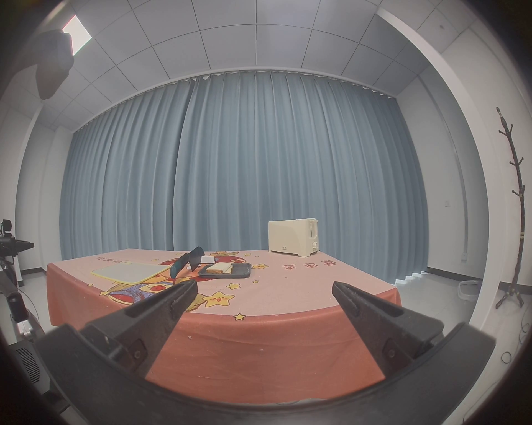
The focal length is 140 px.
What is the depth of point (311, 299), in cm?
25.3
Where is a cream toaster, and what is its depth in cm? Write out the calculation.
Pixel: (289, 236)
Edge pixels: (268, 237), (317, 237)
Size in pixels = 317 - 268 = 49 px
Physical size ≈ 23.4 cm
Depth = focal length × physical size / size in pixels = 140 × 23.4 / 49 = 66.9 cm
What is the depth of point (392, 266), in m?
1.324
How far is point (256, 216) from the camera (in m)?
1.288
